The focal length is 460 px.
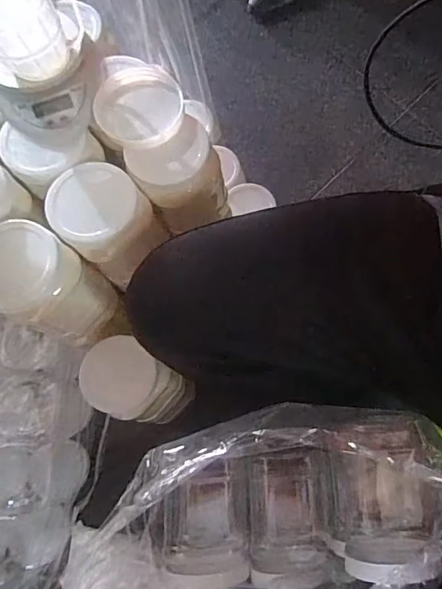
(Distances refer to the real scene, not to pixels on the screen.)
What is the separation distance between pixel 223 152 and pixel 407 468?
1.970 feet

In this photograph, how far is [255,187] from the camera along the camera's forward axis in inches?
30.92

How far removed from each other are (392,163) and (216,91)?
0.41 metres

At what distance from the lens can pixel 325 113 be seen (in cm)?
97.4

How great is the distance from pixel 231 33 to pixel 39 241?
2.630 feet

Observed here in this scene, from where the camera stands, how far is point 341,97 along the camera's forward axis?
977mm

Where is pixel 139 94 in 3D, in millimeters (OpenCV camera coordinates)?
(-83, -225, 532)

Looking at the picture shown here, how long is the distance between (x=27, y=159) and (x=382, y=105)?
76.7cm

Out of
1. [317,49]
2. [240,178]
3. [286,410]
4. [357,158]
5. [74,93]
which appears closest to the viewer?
[286,410]

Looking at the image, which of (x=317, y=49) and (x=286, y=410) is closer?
(x=286, y=410)

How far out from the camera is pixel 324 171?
0.94 meters

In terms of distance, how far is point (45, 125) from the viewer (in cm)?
51.8

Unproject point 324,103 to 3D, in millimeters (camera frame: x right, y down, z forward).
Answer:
(236, -422, 983)

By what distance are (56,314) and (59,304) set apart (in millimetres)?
15

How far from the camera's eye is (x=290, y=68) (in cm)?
102.2

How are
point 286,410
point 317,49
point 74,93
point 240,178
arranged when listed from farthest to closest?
1. point 317,49
2. point 240,178
3. point 74,93
4. point 286,410

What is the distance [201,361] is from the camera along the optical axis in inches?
17.12

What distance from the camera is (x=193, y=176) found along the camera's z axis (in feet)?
1.66

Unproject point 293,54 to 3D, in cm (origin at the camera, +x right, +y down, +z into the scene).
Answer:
(17.5, -54.6, 102.4)

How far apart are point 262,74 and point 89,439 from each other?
0.83 meters

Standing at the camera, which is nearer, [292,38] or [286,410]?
[286,410]

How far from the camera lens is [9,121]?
0.53 m
